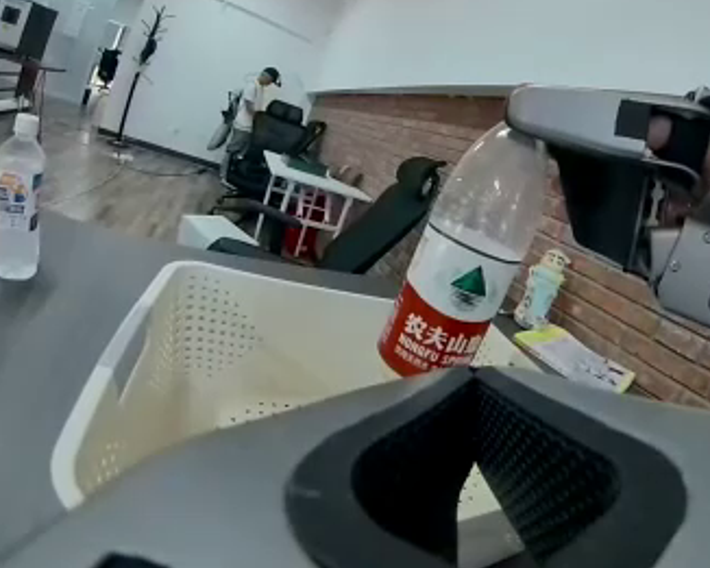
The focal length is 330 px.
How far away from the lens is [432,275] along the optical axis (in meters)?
0.19

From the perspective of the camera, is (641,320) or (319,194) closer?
(641,320)

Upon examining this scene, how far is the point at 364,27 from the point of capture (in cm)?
249.9

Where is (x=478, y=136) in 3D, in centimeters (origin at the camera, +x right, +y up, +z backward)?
(48.2, 60.3, -118.7)

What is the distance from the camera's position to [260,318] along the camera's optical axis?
0.36 metres

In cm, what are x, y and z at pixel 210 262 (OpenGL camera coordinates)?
(-27.6, 3.4, -64.9)

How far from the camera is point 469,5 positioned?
112.5cm

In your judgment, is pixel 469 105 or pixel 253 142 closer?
pixel 469 105

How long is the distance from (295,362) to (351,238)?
1.01m

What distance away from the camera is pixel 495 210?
0.17 m

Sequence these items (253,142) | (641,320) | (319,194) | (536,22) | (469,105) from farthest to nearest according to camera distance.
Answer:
1. (253,142)
2. (319,194)
3. (469,105)
4. (536,22)
5. (641,320)

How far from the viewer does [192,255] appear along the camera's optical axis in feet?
2.11

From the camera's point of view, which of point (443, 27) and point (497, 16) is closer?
point (497, 16)

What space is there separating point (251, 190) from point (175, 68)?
104.33 inches

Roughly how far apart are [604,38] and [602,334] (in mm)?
828

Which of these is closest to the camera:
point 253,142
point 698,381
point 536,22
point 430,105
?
point 698,381

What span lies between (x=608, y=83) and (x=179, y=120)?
4.92 m

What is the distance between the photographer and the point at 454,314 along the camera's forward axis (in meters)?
0.19

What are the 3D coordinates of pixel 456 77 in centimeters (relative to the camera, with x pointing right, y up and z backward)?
(38.2, 86.0, -115.2)

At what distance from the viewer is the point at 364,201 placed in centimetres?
202.2

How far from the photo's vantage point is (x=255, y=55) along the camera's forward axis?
390.4 cm

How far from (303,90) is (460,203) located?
4.96 meters

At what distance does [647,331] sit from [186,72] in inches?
204.03
